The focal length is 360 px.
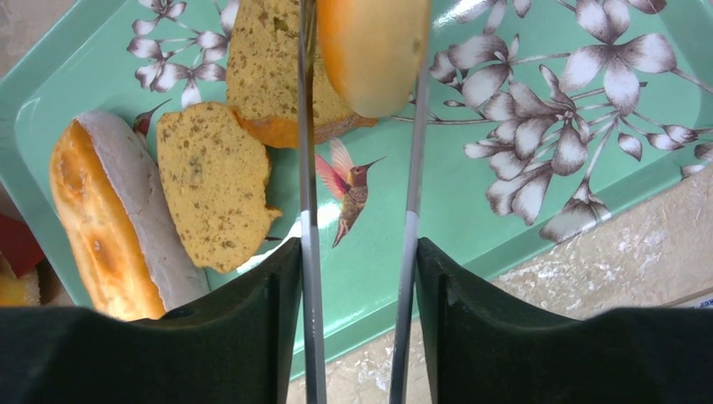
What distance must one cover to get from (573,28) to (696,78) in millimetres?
69

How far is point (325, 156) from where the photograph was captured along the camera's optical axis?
0.790ft

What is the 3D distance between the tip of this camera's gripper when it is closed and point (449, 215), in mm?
97

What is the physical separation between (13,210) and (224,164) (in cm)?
23.4

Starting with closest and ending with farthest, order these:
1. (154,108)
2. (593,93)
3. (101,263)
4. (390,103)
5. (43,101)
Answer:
(390,103), (593,93), (101,263), (154,108), (43,101)

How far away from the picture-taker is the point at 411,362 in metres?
0.249

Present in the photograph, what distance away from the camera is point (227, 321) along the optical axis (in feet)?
0.220

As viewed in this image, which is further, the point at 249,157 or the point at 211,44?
the point at 211,44

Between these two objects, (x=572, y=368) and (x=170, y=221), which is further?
(x=170, y=221)

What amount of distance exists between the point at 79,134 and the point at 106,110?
0.045 m

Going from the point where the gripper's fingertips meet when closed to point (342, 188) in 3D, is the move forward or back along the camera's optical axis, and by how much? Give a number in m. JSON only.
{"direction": "forward", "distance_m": 0.091}

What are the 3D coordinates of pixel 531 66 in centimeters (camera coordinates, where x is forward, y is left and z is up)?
(20.8, -9.7, 8.1)

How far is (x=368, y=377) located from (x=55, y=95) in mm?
328

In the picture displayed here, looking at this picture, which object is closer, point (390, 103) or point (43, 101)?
point (390, 103)

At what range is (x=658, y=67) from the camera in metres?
0.195

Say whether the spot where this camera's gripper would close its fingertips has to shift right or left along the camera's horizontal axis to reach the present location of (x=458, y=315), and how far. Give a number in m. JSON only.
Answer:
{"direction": "right", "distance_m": 0.023}

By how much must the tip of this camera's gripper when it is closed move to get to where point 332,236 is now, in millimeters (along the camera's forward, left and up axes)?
(97, 19, -4)

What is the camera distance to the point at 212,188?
23.4cm

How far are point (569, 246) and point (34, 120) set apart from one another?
16.28 inches

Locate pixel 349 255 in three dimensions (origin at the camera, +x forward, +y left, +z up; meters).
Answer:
(0.246, 0.009, -0.033)

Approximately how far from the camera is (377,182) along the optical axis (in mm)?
235

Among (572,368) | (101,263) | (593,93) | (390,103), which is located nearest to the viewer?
(572,368)

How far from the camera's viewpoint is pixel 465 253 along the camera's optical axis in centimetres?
22.9

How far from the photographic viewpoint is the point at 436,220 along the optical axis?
0.755 feet

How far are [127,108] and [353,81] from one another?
218 millimetres

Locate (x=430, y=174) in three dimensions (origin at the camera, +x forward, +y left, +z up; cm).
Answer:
(22.8, -4.2, 2.0)

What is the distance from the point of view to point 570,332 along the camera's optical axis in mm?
43
